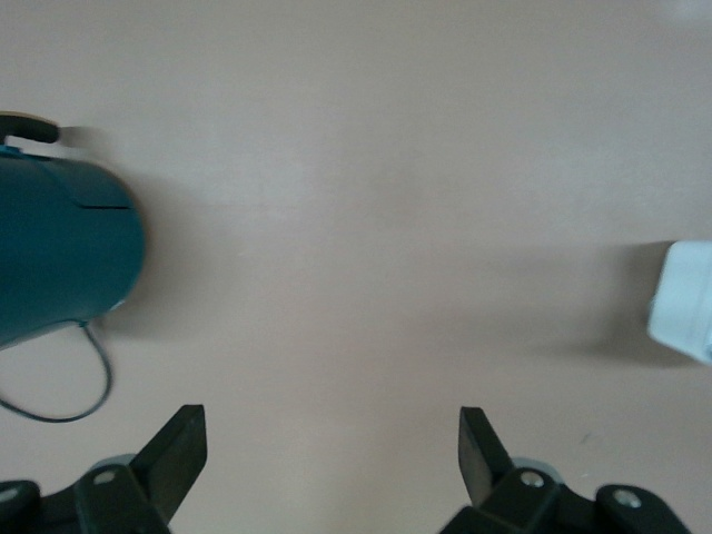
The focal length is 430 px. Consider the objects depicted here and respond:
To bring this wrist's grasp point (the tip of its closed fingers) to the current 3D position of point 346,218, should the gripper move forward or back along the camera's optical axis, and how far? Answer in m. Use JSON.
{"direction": "forward", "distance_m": 0.439}

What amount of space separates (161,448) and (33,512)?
0.030 m

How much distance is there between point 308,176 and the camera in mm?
599

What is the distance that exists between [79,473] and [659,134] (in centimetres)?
99.1

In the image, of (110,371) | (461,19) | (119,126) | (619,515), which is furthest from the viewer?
(110,371)

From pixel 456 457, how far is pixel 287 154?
50.6 cm

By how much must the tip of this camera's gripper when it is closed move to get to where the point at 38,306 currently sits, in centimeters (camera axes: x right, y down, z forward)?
(-32.1, -2.6, 27.7)

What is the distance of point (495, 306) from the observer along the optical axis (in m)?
0.609

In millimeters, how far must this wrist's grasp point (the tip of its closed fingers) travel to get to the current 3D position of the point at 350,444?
521

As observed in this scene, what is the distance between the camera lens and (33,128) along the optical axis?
54.6 centimetres

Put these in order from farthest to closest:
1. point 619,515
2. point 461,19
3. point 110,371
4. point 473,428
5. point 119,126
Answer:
point 110,371, point 119,126, point 461,19, point 473,428, point 619,515

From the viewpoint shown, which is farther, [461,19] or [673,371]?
[673,371]

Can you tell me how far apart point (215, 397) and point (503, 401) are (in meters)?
0.428

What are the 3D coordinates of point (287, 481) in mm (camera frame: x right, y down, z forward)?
(-111, 322, 660)

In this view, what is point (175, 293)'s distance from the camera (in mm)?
630

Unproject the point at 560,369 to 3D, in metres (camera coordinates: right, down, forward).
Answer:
(0.288, 0.141, 0.616)

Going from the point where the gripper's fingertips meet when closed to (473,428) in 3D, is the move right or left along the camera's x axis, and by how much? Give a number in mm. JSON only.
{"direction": "right", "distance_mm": 47}

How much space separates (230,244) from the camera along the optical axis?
24.27 inches

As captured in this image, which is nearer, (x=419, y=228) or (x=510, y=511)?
(x=510, y=511)

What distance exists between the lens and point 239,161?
601mm

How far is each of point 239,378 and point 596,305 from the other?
0.526 metres

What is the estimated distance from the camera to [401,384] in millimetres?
631

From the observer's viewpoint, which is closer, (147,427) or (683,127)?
(683,127)

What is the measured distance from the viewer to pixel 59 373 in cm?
65.7

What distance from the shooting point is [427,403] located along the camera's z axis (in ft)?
2.075

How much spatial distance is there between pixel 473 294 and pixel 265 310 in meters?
0.299

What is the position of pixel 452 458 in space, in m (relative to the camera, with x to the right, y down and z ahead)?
(0.139, 0.280, 0.642)
